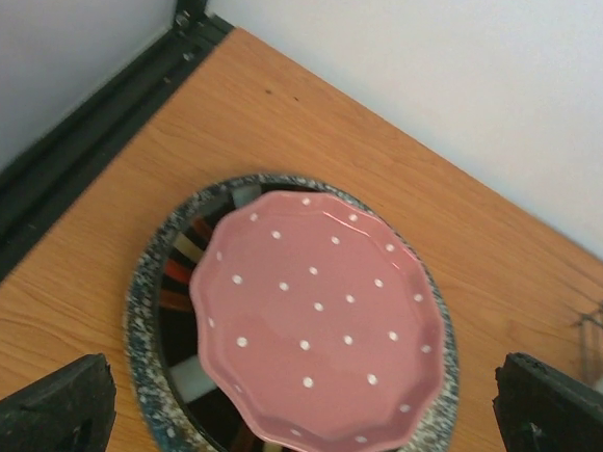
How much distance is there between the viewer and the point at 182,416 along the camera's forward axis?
0.821 ft

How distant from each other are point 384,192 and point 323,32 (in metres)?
0.202

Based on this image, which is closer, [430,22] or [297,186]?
[297,186]

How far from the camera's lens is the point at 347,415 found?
26.9 centimetres

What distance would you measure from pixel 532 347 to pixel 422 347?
19.8 centimetres

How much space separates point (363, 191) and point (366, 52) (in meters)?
0.172

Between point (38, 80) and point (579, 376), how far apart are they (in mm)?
600

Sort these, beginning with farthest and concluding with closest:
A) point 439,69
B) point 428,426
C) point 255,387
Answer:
point 439,69, point 428,426, point 255,387

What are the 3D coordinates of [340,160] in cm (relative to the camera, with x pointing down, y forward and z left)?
(-7.2, 44.7, -4.3)

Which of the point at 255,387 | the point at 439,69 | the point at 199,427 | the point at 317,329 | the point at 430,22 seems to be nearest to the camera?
the point at 199,427

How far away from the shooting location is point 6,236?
0.933 ft

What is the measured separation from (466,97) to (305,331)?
35.3 centimetres

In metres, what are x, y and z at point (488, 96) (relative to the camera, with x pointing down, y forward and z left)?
(-0.150, 0.469, -0.215)

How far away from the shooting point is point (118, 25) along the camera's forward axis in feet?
1.271

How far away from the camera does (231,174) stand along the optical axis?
374mm

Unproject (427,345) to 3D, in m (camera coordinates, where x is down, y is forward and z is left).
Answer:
(0.093, 0.315, -0.098)

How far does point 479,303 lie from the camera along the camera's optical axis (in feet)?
1.416

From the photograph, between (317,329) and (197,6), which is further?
(197,6)

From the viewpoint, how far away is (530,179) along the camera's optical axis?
53.1 cm

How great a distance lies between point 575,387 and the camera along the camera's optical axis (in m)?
0.073

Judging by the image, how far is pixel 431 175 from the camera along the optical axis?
50.8 cm

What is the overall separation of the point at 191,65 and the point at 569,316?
52.6 cm

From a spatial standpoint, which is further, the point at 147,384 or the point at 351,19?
the point at 351,19
